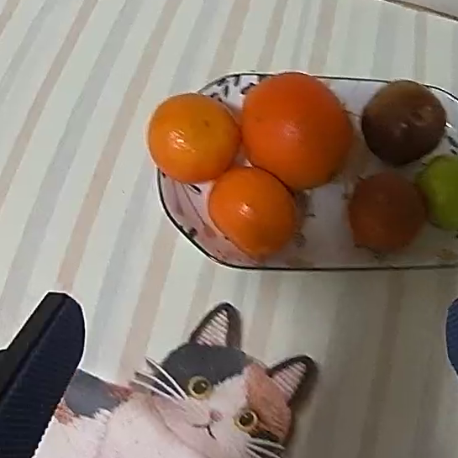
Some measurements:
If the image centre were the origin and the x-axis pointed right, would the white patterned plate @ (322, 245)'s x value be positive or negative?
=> positive
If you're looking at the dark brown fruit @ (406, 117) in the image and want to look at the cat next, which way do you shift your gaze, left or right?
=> left
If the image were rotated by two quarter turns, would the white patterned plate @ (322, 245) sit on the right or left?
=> left
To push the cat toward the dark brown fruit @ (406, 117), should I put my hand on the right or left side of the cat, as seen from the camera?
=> left
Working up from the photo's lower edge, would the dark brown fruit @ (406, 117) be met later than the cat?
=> yes
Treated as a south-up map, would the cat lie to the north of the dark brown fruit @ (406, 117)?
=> yes
